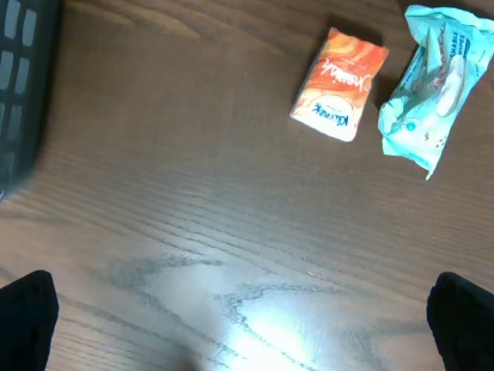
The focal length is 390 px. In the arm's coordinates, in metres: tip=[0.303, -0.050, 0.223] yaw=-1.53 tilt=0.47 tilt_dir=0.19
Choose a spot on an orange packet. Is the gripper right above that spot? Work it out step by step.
Orange packet: pixel (329, 105)
Where the gripper would land: (259, 198)
Gap right in the image ~ 0.051 m
Gap up in the image ~ 0.073 m
Image right, in the arm's axes = (cos(yaw), sin(yaw)) = (cos(-1.53), sin(-1.53)) = (0.041, -0.999)
Image up, in the arm's axes = (-sin(yaw), cos(yaw)) = (0.999, 0.041)
Move = gap right * image right + gap up * image up = 0.051 * (0.041, -0.999) + 0.073 * (0.999, 0.041) = (0.075, -0.048) m
Target = tip + move = (0.303, -0.050) + (0.075, -0.048) = (0.378, -0.098) m
Distance to move = sqrt(0.075**2 + (-0.048)**2) = 0.089 m
Lined up (within 0.02 m)? 0.089 >= 0.02, so no
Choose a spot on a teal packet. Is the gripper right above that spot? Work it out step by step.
Teal packet: pixel (459, 37)
Where the gripper would land: (259, 198)
Gap right in the image ~ 0.139 m
Gap up in the image ~ 0.120 m
Image right, in the arm's axes = (cos(yaw), sin(yaw)) = (cos(-1.53), sin(-1.53)) = (0.041, -0.999)
Image up, in the arm's axes = (-sin(yaw), cos(yaw)) = (0.999, 0.041)
Move = gap right * image right + gap up * image up = 0.139 * (0.041, -0.999) + 0.120 * (0.999, 0.041) = (0.126, -0.134) m
Target = tip + move = (0.303, -0.050) + (0.126, -0.134) = (0.429, -0.184) m
Distance to move = sqrt(0.126**2 + (-0.134)**2) = 0.184 m
Lined up (within 0.02 m)? 0.184 >= 0.02, so no
